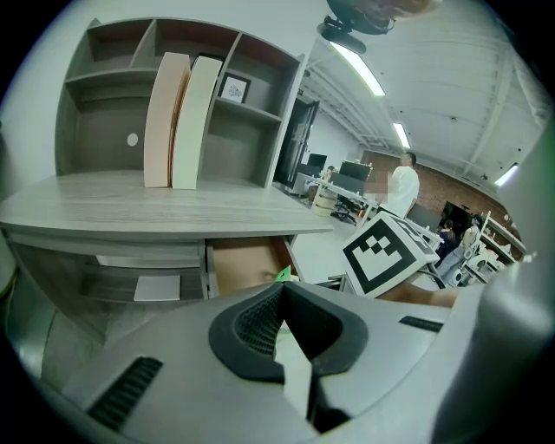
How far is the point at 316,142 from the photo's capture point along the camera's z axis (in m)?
3.140

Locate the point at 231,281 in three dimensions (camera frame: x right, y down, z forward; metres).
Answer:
(-0.107, 0.137, 0.277)

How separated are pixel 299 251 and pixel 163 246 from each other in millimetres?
1414

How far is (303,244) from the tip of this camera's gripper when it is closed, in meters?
1.580

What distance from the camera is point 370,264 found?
0.348ft

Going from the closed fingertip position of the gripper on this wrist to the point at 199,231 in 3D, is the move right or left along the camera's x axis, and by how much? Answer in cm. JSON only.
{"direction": "left", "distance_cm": 12.2}

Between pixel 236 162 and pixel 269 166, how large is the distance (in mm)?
163

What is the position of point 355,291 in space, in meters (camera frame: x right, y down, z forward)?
(0.074, 0.067, 0.107)

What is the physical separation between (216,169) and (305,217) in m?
0.444

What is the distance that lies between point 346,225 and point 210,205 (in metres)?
3.164

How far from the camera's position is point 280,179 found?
3.487 metres

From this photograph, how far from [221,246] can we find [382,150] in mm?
5581

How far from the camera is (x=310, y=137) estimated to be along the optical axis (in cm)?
297.8

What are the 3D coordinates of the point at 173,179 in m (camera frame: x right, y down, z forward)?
(-0.263, -0.108, 0.265)

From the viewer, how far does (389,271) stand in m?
0.089

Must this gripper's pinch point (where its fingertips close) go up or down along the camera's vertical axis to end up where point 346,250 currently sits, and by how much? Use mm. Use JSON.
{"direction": "up", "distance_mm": 22}

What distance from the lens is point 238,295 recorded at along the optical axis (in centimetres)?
8.2

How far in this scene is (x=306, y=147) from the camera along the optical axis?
9.470 ft

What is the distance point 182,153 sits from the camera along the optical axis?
253 millimetres

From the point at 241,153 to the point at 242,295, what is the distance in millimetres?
602

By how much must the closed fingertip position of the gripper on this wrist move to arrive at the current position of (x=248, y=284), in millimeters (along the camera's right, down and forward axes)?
(-80, 94, 180)

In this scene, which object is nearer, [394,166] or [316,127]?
[316,127]

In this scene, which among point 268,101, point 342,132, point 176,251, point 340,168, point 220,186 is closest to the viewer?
point 176,251

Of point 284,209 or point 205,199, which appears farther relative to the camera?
point 284,209

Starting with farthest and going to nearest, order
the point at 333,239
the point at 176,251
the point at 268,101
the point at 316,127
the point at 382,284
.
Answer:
the point at 316,127 > the point at 333,239 > the point at 268,101 > the point at 176,251 > the point at 382,284

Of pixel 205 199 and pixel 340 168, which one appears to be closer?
pixel 205 199

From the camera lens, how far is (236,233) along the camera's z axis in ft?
0.663
